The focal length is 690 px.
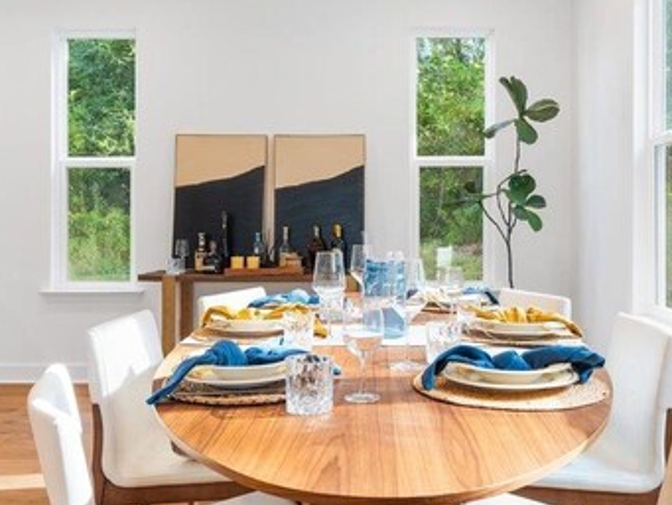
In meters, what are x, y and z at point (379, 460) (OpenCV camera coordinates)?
(0.07, 0.32, 1.09)

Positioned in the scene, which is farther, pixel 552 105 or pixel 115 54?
pixel 115 54

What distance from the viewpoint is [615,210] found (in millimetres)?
3913

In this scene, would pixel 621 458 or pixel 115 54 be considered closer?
pixel 621 458

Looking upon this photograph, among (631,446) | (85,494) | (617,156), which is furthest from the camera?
(617,156)

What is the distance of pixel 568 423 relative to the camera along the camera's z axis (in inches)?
49.7

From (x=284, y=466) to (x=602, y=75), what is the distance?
375cm

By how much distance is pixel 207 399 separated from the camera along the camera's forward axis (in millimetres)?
1407

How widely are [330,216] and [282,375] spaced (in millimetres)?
3301

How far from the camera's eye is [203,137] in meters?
4.83

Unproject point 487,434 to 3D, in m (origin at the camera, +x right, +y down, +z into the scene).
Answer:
(0.26, 0.31, 1.20)

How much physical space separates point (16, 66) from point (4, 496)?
10.1 ft

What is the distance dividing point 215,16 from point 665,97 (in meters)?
3.01

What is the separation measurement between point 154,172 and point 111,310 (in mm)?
1016

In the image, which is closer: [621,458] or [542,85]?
[621,458]

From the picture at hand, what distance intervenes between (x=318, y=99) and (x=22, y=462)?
9.19 feet

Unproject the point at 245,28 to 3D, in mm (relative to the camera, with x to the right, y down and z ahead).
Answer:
(-628, -1570, 4796)

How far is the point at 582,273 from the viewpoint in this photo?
4.58 meters

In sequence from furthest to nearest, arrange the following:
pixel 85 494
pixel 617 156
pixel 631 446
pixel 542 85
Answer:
pixel 542 85, pixel 617 156, pixel 631 446, pixel 85 494

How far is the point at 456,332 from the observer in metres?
1.73

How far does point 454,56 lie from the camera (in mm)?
4799

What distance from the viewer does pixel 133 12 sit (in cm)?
486

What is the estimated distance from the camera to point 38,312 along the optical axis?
503cm
